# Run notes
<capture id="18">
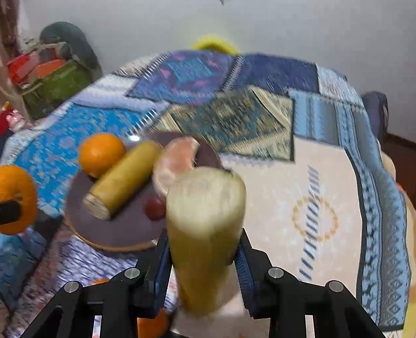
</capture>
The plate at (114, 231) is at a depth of 18.3 cm.
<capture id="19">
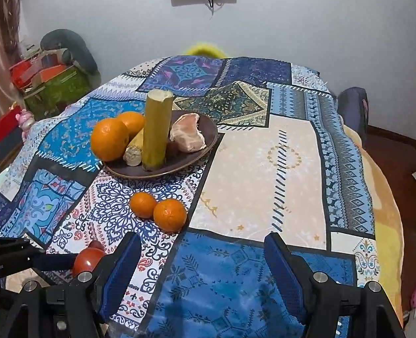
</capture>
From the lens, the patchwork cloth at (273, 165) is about 28.5 cm away.
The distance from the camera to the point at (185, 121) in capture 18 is 34.3 cm.
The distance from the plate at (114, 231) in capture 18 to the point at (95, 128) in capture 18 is 24.4 cm.
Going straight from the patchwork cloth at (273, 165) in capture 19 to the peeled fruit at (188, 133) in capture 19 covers 13.5 cm.
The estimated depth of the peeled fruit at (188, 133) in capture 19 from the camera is 31.2 cm.
